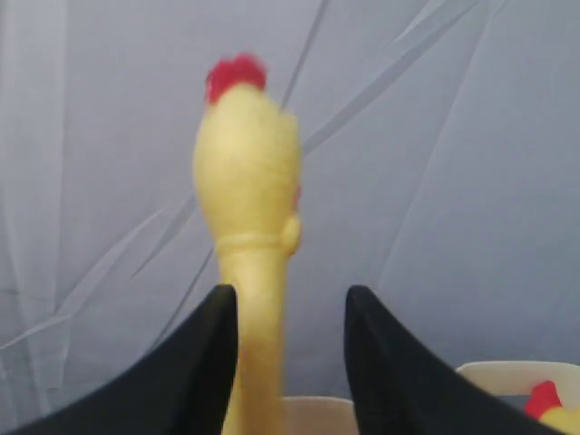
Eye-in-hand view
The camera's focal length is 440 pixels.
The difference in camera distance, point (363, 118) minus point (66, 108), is 64 millimeters.
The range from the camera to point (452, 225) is 390 millimeters.
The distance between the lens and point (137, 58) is 256 millimeters.
